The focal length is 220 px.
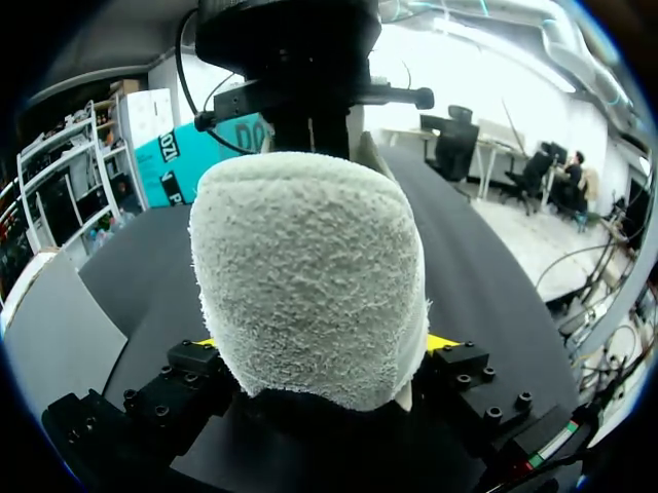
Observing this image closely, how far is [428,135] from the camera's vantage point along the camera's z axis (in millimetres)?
2030

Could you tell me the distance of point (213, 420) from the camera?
0.08m

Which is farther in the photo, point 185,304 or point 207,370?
point 185,304

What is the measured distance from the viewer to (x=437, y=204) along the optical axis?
30.0 cm

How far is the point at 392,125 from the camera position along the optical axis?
8.002ft

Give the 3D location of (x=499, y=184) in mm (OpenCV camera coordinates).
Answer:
(2697, -1098, 2582)

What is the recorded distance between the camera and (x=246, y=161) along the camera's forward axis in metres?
0.05

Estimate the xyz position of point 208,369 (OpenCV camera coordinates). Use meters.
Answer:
(-0.047, 0.044, 0.064)

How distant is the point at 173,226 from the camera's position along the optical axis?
289 mm

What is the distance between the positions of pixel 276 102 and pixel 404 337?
0.402 ft

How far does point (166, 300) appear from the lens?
159 millimetres

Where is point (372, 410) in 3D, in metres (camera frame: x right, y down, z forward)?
(0.014, 0.052, 0.057)

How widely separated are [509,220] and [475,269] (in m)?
2.58

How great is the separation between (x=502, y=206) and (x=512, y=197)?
2.408 feet

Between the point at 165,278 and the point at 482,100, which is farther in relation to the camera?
the point at 482,100

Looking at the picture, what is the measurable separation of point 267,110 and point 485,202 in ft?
9.71

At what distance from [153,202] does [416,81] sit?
3.19m

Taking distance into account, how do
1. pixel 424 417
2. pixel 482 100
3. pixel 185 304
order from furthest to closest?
pixel 482 100 → pixel 185 304 → pixel 424 417

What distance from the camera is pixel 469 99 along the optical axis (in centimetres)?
205.8

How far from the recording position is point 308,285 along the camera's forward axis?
5.1cm

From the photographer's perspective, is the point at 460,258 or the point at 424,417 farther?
the point at 460,258

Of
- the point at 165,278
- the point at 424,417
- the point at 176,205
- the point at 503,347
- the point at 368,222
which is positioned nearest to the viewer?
the point at 368,222

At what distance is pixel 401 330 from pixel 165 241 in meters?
0.33
